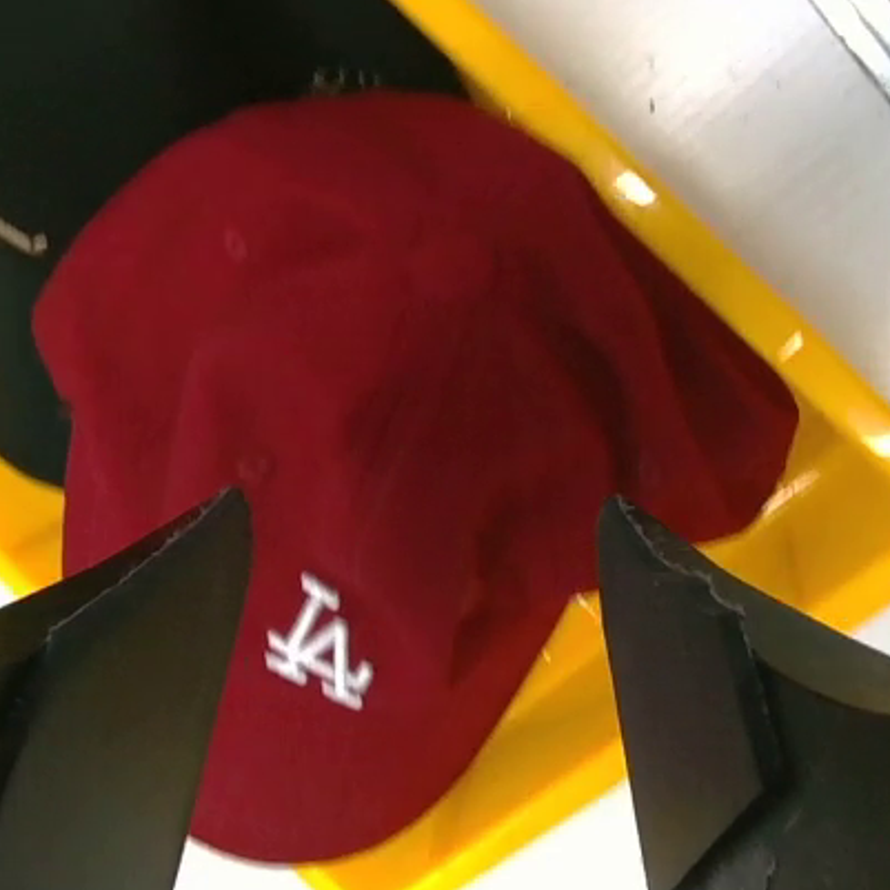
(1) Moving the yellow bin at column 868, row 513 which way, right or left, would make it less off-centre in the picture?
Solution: left
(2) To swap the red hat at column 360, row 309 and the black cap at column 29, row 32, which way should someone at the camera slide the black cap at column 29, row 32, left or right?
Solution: right
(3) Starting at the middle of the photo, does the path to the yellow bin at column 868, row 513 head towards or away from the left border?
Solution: away from
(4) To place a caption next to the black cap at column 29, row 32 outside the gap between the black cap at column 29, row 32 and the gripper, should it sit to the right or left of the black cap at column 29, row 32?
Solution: left
